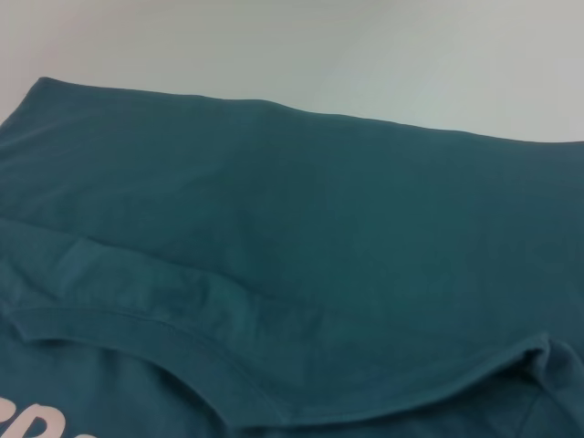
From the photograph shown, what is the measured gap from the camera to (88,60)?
1.937 ft

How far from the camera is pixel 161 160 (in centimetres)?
45.6

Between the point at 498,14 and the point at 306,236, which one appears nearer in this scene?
the point at 306,236

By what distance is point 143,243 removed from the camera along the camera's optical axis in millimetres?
394

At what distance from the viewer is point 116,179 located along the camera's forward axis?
44.5 cm

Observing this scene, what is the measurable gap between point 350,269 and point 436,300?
58mm

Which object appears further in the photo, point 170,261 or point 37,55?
point 37,55

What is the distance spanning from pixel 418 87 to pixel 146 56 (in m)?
0.284

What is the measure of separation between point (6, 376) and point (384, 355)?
222 millimetres

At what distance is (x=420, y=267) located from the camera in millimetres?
355

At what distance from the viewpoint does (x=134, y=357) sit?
0.329 metres

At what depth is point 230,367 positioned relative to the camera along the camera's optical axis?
1.044ft

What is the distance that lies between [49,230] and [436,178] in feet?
0.949

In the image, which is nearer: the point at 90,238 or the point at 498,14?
the point at 90,238

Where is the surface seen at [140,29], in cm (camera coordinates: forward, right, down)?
(62.7, -17.8, -21.5)

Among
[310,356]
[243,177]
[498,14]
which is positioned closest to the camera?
[310,356]

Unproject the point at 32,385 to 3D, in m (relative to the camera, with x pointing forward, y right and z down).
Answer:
(0.323, -0.154, 0.096)

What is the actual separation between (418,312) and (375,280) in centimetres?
3.5

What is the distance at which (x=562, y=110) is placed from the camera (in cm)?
45.5

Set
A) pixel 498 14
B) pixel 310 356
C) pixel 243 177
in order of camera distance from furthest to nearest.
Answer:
pixel 498 14 → pixel 243 177 → pixel 310 356

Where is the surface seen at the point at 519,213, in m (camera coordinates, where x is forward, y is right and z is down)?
(0.378, 0.151, -0.004)

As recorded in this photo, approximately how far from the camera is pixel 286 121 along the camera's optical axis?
0.476 metres

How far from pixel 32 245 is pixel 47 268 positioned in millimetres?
30
